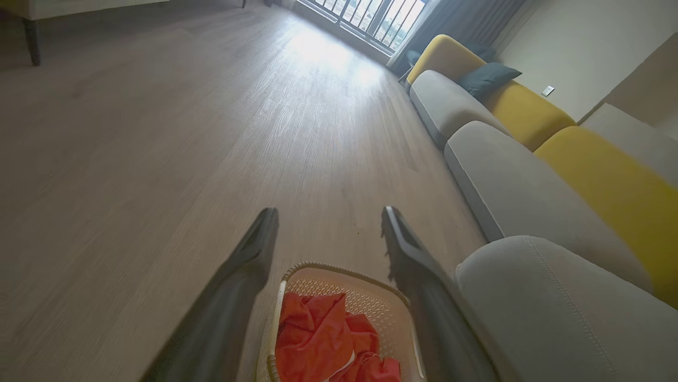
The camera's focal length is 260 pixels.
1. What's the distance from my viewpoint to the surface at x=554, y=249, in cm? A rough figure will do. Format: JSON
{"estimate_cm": 61}
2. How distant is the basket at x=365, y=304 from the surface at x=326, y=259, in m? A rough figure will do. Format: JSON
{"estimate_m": 0.18}
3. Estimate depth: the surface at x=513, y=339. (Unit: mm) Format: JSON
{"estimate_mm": 540}
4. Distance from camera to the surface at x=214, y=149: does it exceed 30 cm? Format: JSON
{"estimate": true}
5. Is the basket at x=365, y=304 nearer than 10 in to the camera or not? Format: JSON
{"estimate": false}
